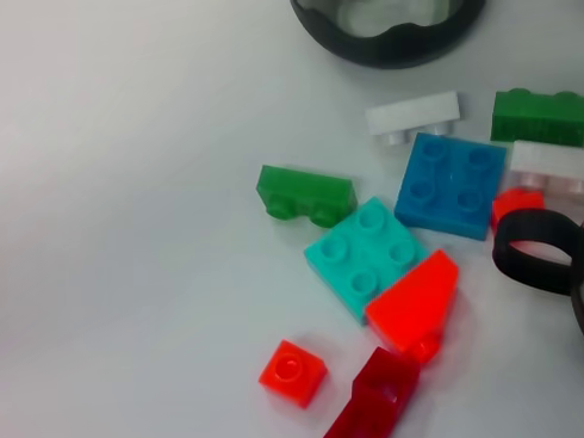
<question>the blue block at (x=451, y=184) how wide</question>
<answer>3 cm</answer>
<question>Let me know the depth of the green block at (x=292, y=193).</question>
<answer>It's 24 cm away.</answer>
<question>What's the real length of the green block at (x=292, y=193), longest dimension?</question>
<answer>It measures roughly 3 cm.</answer>
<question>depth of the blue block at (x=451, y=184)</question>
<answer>Maybe 24 cm.</answer>
